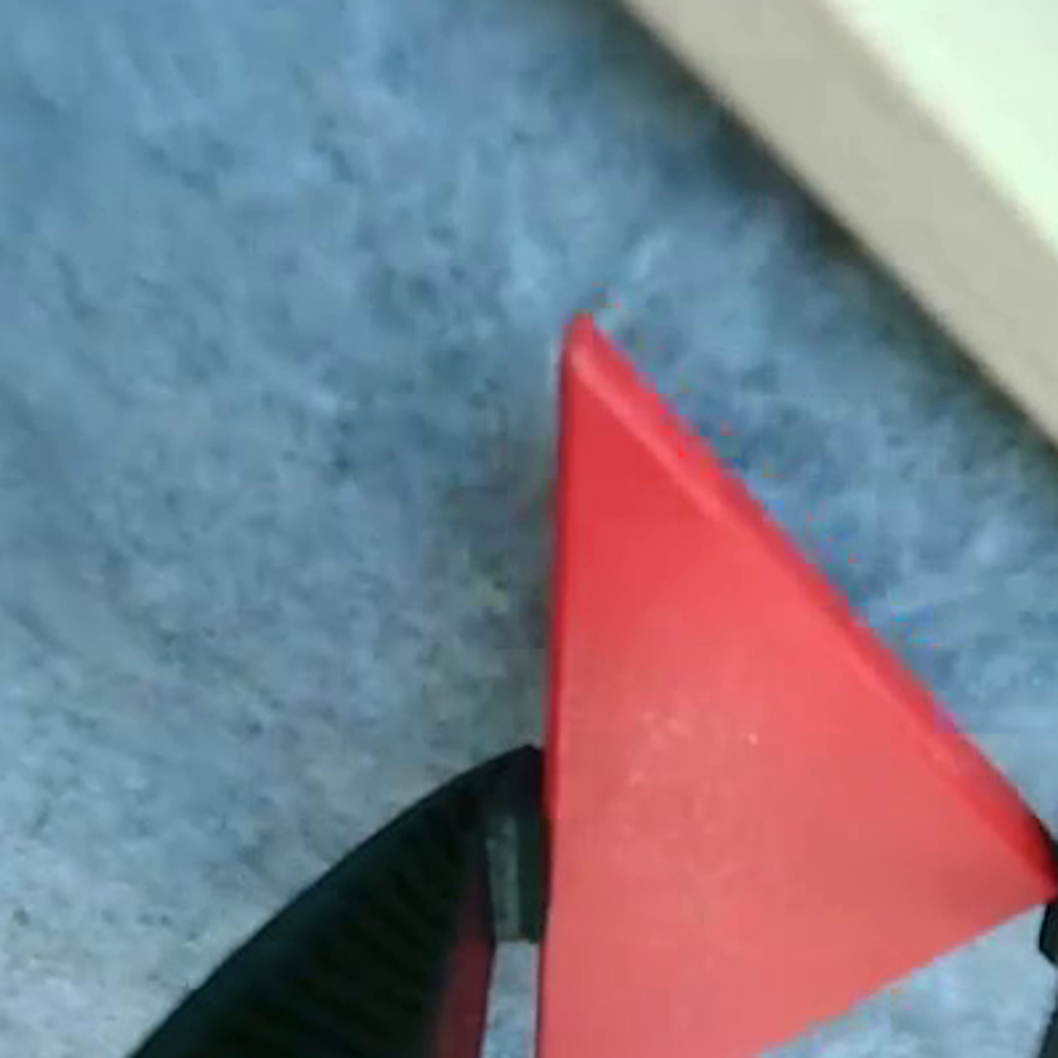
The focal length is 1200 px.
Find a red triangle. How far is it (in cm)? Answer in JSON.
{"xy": [780, 830], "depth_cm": 10.7}
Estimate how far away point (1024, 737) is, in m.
0.12
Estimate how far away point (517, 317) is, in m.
0.10
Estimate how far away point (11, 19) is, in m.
0.09
